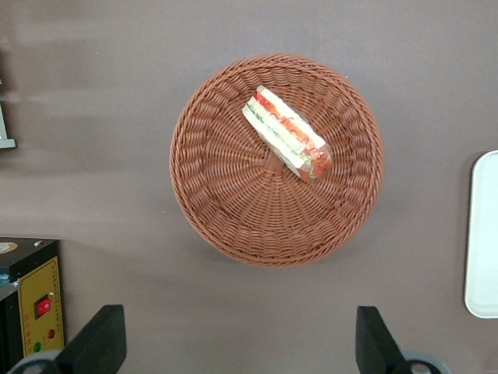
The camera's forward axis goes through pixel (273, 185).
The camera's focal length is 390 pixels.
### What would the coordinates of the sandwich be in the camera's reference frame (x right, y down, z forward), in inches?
(0.7, -2.5, 18.9)

